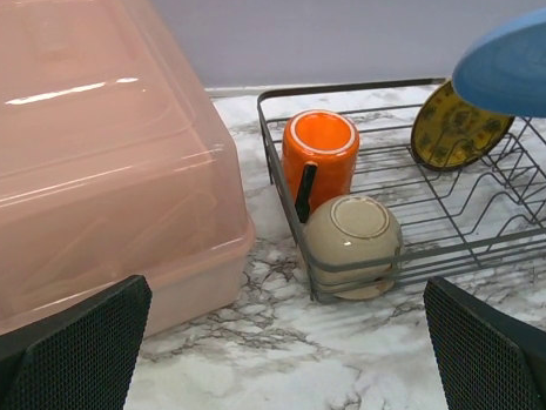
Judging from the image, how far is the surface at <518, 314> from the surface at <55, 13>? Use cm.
Measured in 3D, the distance from the surface at <518, 314> to the surface at <55, 13> is 54.7cm.
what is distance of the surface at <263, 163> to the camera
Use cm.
From the viewpoint of this photo, the surface at <263, 163> is 61.9cm away.
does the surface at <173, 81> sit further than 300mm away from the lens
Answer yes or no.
Yes
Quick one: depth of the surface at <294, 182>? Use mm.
Relative to the camera, the surface at <294, 182> sits at a depth of 502mm.
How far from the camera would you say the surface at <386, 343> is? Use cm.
The surface at <386, 343> lies at roughly 44.9cm from the camera.
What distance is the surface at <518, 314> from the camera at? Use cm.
The camera is separated from the surface at <518, 314> by 47.5cm.
